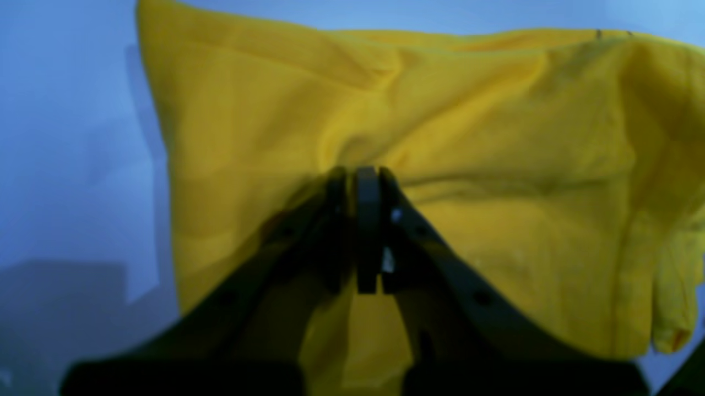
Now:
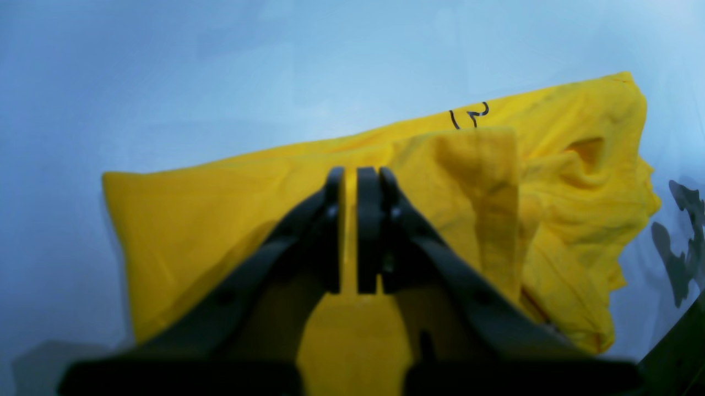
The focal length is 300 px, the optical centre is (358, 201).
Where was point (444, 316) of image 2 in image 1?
on the gripper
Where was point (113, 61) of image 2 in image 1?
out of view
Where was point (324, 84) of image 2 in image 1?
out of view
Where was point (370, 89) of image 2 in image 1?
out of view
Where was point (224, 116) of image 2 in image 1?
out of view
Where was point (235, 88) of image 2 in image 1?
out of view
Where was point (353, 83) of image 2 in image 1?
out of view
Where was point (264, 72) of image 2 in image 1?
out of view
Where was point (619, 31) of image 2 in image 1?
out of view
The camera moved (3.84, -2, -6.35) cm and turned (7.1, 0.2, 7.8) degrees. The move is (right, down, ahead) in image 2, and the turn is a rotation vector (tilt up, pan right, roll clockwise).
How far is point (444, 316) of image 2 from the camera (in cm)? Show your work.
In image 1: it moves with the camera, so can't triangulate
Estimated depth ≈ 6.8 cm
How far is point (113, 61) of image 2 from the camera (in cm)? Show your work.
In image 1: out of view, so can't triangulate
Estimated depth ≈ 16.5 cm
